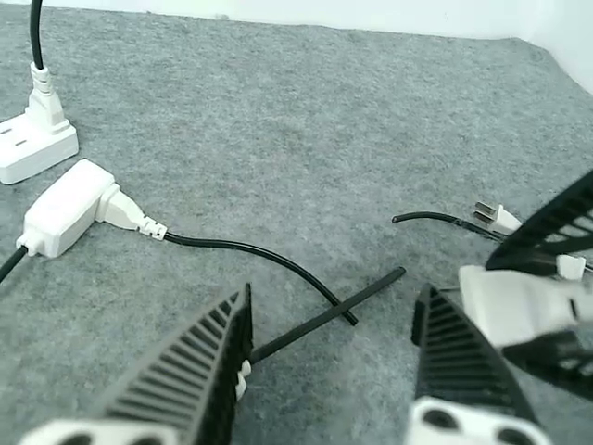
[request] camera distance: point (28,145) less than point (280,140)?
[reply] yep
[request] Could you tell me how far apart point (42,249) and point (280,140) really are? I need it in mm. Tell me briefly.
[reply] Around 189 mm, point to point.
[request] In terms of depth, which comes first from the camera: point (42,249) or point (248,110)? Tell me briefly.
[reply] Should be point (42,249).
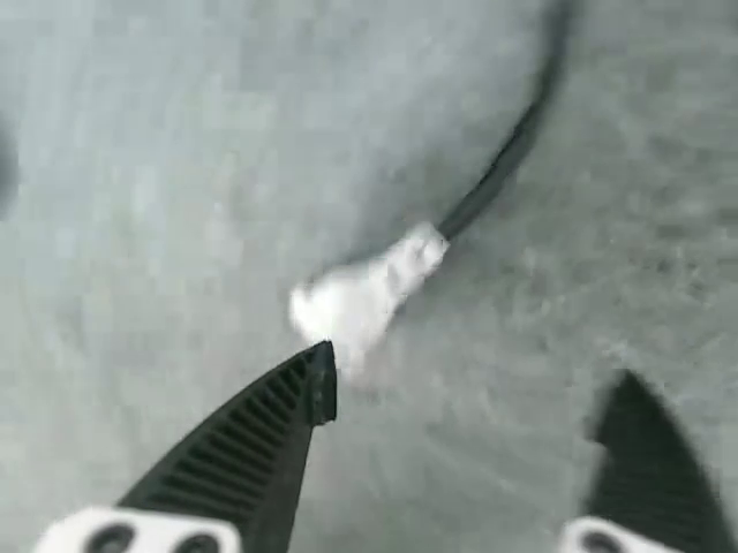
[request] camera distance: point (85,98) less than point (203,469)?
[reply] nope
[request] Could you tell me how far apart point (322,60) and point (59,313) really are? I need it in mm. Tell me briefly.
[reply] Around 95 mm, point to point.
[request] In terms of depth, which comes first from the camera: point (59,313) or point (489,30)? Tell me briefly.
[reply] Should be point (489,30).
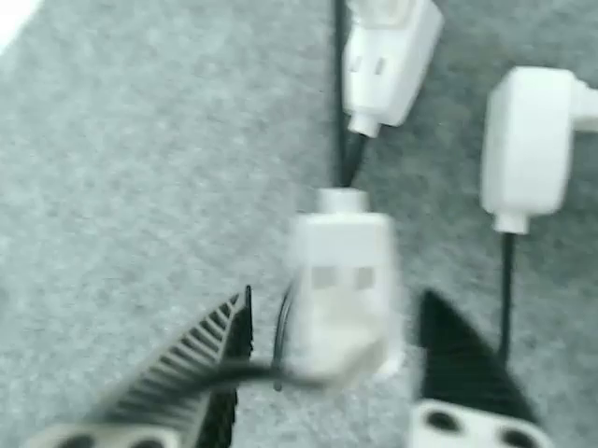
[request] camera distance: point (52,301) less than point (444,163)?
[reply] nope
[request] Could you tell me how far apart point (14,92) and point (43,267) really are? I need it in mm. Tell me briefly.
[reply] Around 122 mm, point to point.
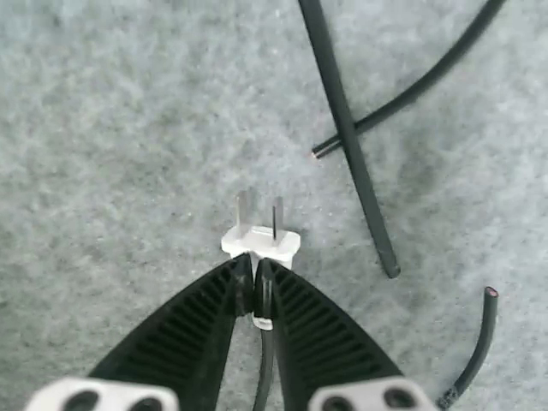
[request] Could you tell me how far apart point (199,289) and point (32,108) really are? I need it in mm. Tell me briefly.
[reply] Around 70 mm, point to point.
